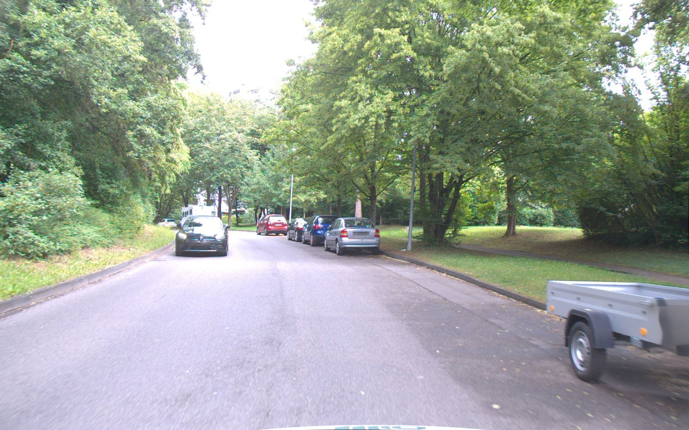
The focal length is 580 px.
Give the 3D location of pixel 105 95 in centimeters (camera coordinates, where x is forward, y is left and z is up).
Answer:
(1761, 744, 336)

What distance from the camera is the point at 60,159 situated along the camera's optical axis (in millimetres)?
16504

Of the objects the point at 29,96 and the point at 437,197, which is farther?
the point at 437,197

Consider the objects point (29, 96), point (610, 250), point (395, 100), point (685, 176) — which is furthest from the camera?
point (610, 250)

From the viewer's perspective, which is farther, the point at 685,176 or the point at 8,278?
the point at 685,176

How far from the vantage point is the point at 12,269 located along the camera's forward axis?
35.9 ft

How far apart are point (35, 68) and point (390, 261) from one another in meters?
11.6

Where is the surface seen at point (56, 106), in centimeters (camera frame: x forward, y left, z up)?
(1966, 997, 339)

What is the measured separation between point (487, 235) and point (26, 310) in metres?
31.0

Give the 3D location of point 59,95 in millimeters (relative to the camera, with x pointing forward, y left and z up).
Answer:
(18956, 9495, 3621)

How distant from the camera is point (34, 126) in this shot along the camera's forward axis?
15723 millimetres

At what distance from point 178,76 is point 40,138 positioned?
21.7 feet

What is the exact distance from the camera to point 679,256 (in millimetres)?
20199

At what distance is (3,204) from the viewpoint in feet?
40.4

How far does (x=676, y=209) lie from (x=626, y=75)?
17.2ft

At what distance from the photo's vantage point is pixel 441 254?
19554mm

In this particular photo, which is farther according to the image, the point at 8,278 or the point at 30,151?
the point at 30,151

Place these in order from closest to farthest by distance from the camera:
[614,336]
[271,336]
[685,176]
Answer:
[614,336], [271,336], [685,176]

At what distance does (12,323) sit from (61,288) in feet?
10.2

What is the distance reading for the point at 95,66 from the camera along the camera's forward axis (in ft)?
47.0

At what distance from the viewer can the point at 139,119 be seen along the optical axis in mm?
18266

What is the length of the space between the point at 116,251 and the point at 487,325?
14605mm

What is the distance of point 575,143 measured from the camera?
17.9 metres
